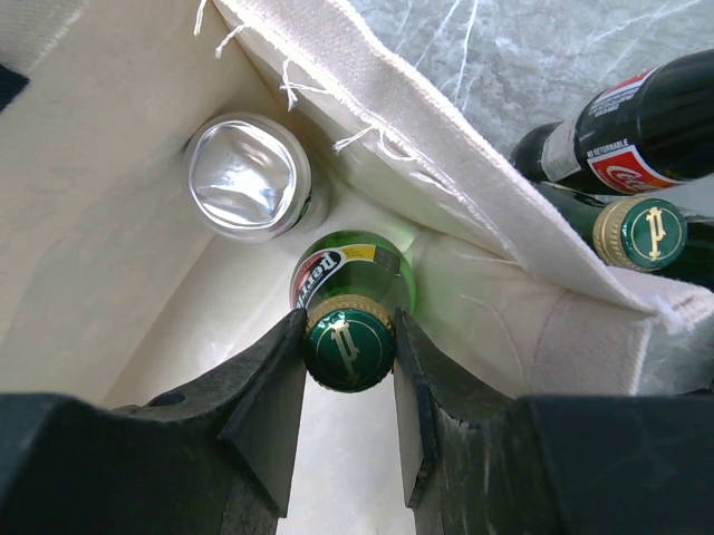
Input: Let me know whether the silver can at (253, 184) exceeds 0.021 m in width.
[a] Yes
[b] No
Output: [a]
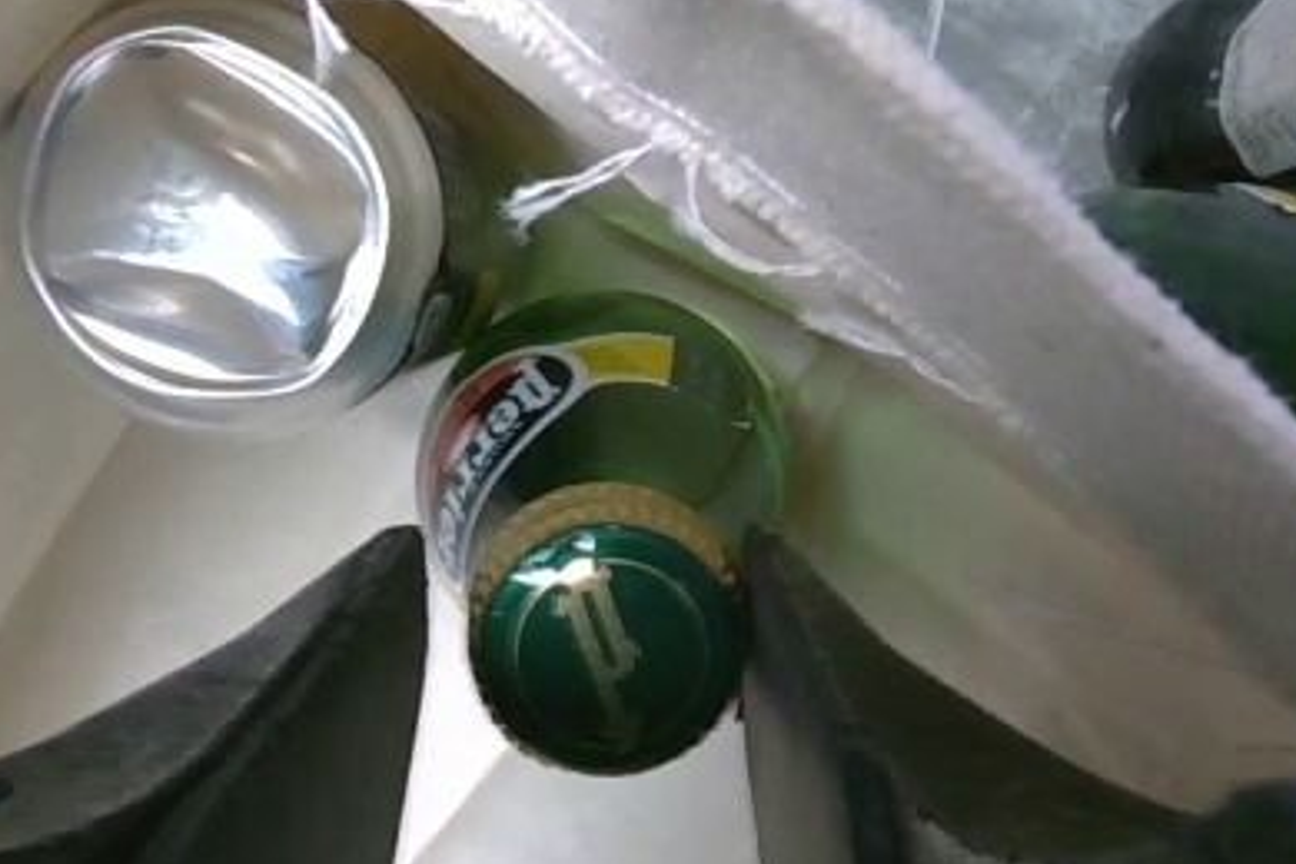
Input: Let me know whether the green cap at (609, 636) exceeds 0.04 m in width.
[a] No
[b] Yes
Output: [a]
